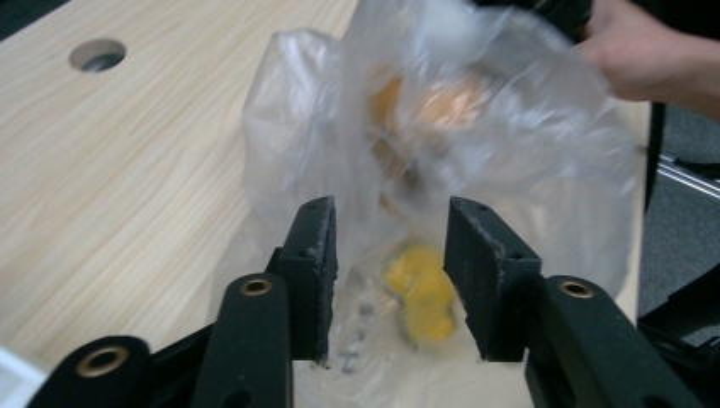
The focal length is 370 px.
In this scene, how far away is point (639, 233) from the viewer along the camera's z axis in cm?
30.8

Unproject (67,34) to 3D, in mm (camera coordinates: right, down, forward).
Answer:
(-293, -169, 365)

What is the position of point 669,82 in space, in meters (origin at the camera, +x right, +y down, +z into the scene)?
(0.215, -0.084, 0.253)

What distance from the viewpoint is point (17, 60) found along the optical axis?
1.120 feet

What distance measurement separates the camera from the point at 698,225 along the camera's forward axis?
1.106 meters

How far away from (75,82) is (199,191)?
17.4cm

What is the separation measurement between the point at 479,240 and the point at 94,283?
0.875ft

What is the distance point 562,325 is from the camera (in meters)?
0.061

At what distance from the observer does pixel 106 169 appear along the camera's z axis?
0.291 metres

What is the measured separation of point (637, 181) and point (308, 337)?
37.5 cm

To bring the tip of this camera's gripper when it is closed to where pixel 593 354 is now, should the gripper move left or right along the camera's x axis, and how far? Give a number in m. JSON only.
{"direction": "right", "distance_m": 0.024}

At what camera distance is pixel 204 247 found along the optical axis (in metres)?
0.266

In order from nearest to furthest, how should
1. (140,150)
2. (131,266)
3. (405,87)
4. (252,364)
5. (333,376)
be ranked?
1. (252,364)
2. (405,87)
3. (333,376)
4. (131,266)
5. (140,150)

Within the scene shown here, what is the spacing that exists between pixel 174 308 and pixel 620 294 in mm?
324

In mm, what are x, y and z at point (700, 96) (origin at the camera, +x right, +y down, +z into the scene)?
(242, -77, 261)

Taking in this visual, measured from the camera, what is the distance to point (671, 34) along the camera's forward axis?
0.251m

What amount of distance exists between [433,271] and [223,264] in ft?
0.489

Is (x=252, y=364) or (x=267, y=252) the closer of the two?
(x=252, y=364)

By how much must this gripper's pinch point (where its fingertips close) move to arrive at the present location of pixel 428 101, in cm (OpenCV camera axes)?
(2.2, -5.4, 5.4)

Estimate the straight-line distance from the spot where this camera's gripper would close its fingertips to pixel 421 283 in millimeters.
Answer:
152

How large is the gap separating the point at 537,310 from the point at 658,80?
270 millimetres

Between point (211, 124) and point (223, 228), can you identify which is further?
point (211, 124)

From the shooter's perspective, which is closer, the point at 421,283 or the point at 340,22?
the point at 421,283

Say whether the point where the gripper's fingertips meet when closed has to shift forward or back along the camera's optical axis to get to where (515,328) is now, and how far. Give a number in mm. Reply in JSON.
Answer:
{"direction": "back", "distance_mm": 37}

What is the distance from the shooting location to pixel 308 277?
0.074 meters

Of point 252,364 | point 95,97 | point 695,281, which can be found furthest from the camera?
point 695,281

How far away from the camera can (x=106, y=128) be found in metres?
0.311
